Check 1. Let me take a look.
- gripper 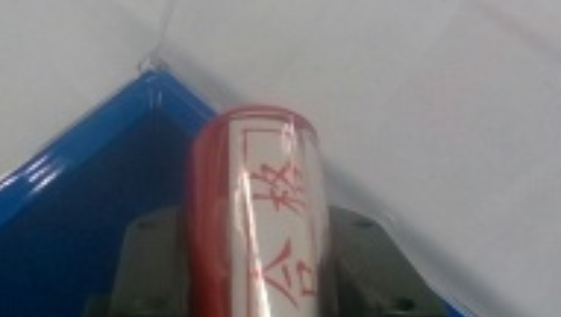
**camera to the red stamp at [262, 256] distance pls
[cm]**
about 8.4 centimeters

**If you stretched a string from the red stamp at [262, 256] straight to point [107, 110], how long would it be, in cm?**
about 7.9 centimeters

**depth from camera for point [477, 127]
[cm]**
about 18.3 centimeters

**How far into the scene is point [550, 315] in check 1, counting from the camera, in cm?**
about 15.6 centimeters

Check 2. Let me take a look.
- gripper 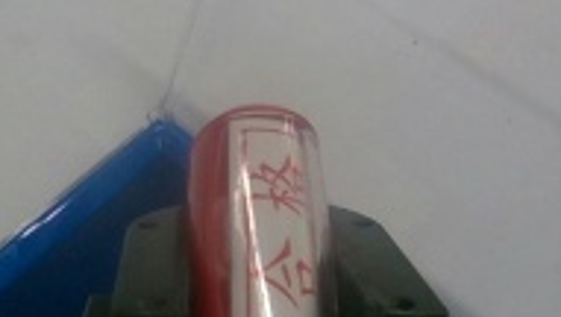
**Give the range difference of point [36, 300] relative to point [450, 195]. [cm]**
about -5.4 centimeters

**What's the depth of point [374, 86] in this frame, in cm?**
about 21.7 centimeters

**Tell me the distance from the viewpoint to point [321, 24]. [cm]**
about 22.8 centimeters

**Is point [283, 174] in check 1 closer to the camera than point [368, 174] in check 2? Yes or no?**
yes

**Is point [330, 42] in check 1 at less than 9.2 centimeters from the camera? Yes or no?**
no

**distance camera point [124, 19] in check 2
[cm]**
about 21.8 centimeters

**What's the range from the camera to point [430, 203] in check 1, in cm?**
about 16.8 centimeters

